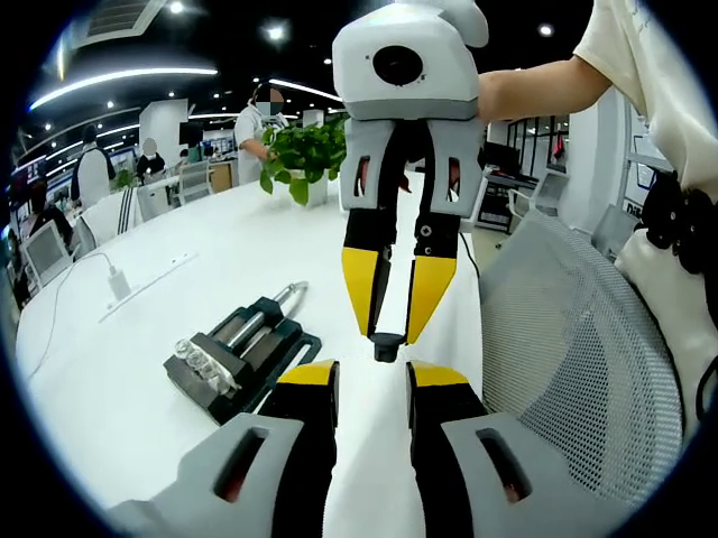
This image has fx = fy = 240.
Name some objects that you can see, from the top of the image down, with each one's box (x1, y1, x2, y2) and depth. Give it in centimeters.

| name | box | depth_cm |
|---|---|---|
| green potted plant | [260, 117, 347, 206] | 64.8 |
| gray mesh chair | [178, 161, 213, 205] | 238.4 |
| gray mesh chair | [508, 170, 568, 219] | 155.1 |
| white power strip | [99, 252, 197, 323] | 42.1 |

